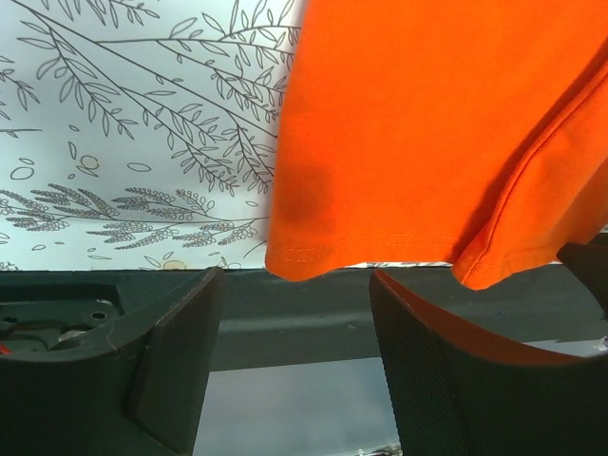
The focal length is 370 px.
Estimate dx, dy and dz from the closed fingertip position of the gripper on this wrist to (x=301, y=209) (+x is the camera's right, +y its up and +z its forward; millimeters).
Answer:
(3, 27, 8)

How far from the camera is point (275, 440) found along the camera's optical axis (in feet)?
1.533

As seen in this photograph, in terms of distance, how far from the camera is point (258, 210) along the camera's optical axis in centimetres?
16.5

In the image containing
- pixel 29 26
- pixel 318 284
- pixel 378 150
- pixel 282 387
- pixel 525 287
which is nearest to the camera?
pixel 29 26

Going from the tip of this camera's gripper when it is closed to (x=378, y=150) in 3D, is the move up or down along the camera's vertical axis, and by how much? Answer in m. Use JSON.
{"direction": "up", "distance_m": 0.050}

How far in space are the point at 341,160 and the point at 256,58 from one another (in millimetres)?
51

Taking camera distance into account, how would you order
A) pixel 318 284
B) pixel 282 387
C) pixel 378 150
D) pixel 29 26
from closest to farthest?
pixel 29 26 → pixel 378 150 → pixel 318 284 → pixel 282 387

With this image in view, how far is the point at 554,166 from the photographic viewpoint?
155 millimetres

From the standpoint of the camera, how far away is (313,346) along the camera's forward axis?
27.8 cm

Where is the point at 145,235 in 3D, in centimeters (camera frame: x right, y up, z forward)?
(-6.6, -0.2, 16.4)

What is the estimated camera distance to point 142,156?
0.134 m

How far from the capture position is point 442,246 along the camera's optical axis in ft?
0.639

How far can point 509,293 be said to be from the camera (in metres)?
0.276

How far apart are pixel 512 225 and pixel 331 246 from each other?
3.41 inches

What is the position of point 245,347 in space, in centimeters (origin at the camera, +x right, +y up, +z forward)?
(-3.6, -8.1, 26.1)

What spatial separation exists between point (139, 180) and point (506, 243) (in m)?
0.171

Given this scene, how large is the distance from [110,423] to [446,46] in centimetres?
13.6

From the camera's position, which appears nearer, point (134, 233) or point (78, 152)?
point (78, 152)

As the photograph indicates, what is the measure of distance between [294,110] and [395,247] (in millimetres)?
95

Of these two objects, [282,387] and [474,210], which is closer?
[474,210]

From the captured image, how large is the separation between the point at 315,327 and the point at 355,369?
100 mm

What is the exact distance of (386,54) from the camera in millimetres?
119

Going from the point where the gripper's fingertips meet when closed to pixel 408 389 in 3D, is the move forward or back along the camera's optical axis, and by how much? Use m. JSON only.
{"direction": "back", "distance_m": 0.054}

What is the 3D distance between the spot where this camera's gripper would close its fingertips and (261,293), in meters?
0.070

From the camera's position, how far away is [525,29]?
0.121 meters

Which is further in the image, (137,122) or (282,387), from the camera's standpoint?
(282,387)

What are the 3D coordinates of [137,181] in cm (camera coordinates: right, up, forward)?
(-6.1, 1.9, 14.2)
